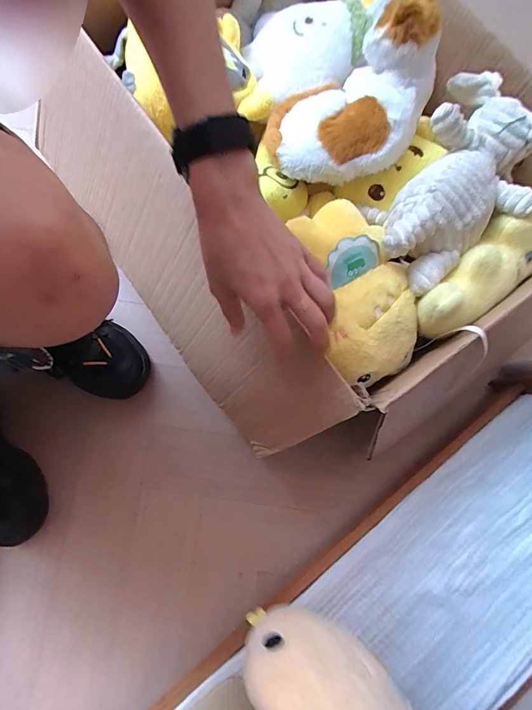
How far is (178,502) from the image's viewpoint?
568mm

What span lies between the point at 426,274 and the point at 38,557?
2.182 feet

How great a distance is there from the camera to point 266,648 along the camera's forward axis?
13.81 inches

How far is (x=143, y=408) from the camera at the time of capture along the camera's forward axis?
1.943 ft

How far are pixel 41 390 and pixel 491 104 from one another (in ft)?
2.331

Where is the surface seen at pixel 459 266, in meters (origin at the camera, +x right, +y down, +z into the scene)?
(0.213, -0.095, 0.441)

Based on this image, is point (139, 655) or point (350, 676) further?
point (139, 655)

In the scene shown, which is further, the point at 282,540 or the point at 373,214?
the point at 282,540

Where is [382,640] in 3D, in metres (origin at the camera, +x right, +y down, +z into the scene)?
(0.161, 0.400, 0.500)

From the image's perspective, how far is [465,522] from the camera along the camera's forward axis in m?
0.557

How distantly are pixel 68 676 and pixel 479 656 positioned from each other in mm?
576

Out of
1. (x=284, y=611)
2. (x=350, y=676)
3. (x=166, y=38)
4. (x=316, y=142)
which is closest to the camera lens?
(x=166, y=38)

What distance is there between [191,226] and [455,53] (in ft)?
1.465

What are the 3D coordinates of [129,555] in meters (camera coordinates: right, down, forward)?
(-0.216, 0.319, 0.545)

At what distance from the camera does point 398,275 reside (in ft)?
1.411

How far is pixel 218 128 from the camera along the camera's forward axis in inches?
10.66

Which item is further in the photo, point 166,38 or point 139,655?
point 139,655

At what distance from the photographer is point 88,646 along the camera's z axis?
48.9cm

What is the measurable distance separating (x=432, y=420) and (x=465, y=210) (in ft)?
1.070

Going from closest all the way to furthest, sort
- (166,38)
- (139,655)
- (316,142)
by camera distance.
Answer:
(166,38) → (316,142) → (139,655)

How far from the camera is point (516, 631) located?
0.519m

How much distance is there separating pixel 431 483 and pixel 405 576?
13.8 centimetres

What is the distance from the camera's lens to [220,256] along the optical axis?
0.988 ft
